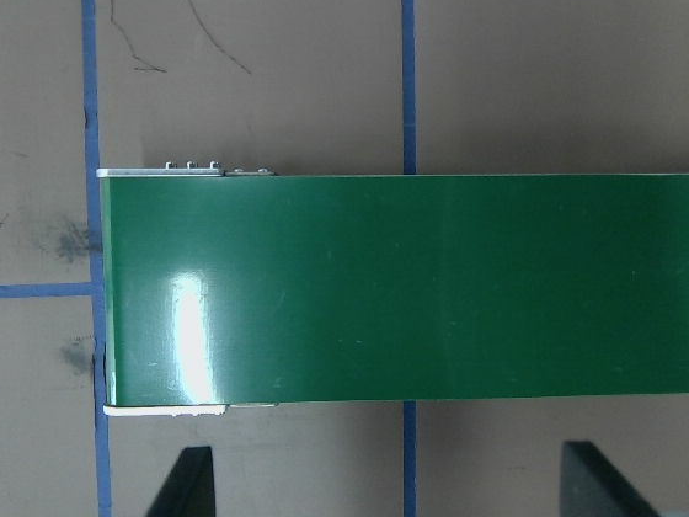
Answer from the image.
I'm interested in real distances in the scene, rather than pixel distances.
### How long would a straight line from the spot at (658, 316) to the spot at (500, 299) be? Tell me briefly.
112 mm or so.

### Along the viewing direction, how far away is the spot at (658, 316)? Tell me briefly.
Roughly 395 mm from the viewpoint.

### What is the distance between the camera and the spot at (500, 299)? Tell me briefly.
Around 389 mm.

